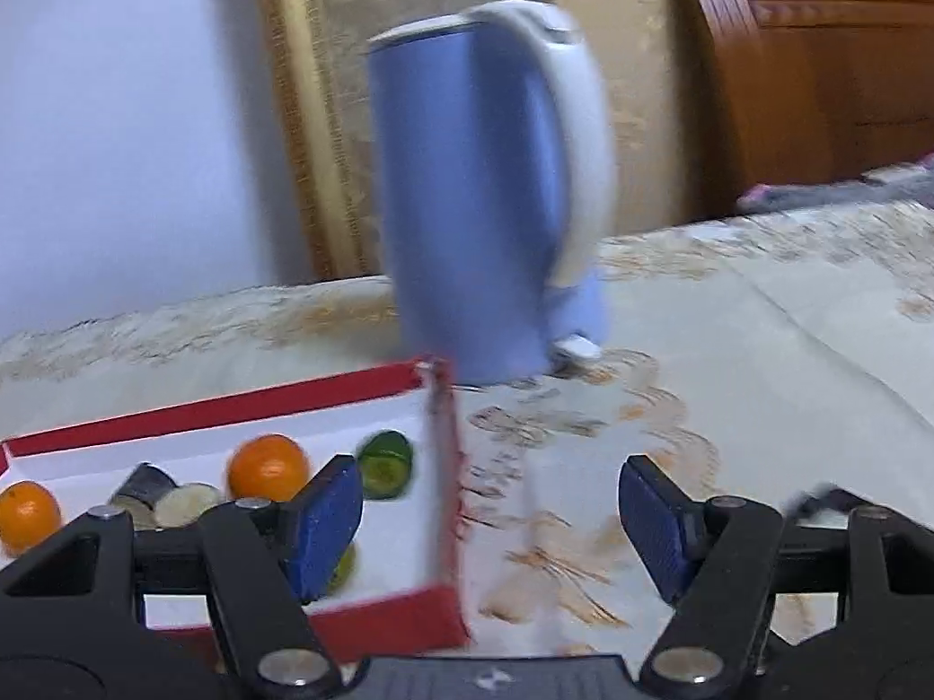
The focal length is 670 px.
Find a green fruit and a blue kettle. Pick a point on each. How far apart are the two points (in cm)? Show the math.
Green fruit: at (385, 463), depth ≈ 31.4 cm
Blue kettle: at (482, 196), depth ≈ 39.8 cm
Gap across the image ≈ 14.8 cm
Depth gap = 39.8 - 31.4 = 8.4 cm
Straight-line distance = √(gap across the image² + depth gap²) = √(14.8² + 8.4²) = 17.0 cm
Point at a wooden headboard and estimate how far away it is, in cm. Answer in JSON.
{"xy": [904, 71], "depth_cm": 101.6}
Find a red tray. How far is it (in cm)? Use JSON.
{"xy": [401, 618], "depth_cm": 21.6}
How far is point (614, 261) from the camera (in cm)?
62.1
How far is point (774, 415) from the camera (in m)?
0.333
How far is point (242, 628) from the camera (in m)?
0.061
